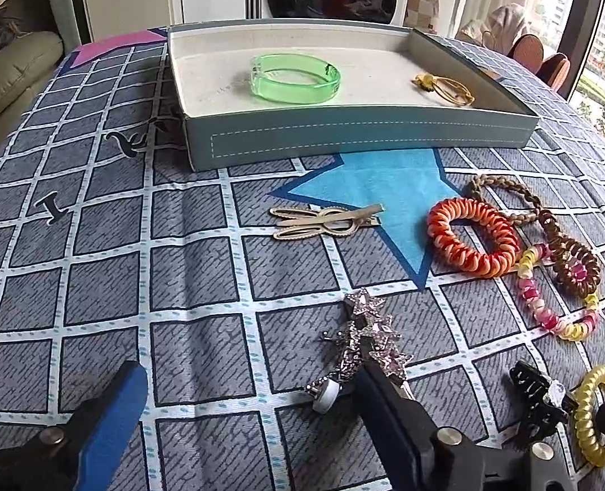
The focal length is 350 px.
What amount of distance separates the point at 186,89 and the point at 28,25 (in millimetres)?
1072

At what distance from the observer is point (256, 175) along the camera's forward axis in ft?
0.618

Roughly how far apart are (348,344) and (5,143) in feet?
0.983

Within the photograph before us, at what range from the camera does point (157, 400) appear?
0.107 meters

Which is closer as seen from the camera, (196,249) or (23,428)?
(23,428)

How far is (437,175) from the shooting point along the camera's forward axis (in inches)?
8.25

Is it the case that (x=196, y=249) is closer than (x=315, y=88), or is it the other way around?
(x=196, y=249)

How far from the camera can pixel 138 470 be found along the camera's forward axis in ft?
0.296

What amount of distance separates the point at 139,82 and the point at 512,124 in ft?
1.062

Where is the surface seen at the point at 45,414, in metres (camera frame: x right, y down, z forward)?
(-0.098, 0.065, 0.096)

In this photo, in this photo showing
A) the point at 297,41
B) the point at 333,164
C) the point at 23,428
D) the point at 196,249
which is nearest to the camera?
the point at 23,428

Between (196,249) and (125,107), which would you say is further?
(125,107)

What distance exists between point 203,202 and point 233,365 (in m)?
0.086

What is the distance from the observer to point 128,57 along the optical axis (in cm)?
32.0

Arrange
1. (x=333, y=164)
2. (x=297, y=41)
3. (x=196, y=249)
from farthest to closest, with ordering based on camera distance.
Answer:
(x=297, y=41), (x=333, y=164), (x=196, y=249)

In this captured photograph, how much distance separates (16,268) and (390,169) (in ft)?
0.724

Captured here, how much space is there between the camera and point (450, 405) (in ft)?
0.391

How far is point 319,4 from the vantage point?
1.075 m

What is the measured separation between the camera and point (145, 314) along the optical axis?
0.128 m

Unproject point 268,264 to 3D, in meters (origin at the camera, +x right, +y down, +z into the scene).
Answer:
(-0.015, 0.009, 0.152)

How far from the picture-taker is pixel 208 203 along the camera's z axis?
170 millimetres

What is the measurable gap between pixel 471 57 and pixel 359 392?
0.555m

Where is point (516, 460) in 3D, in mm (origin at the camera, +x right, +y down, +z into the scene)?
(58, 52, 64)
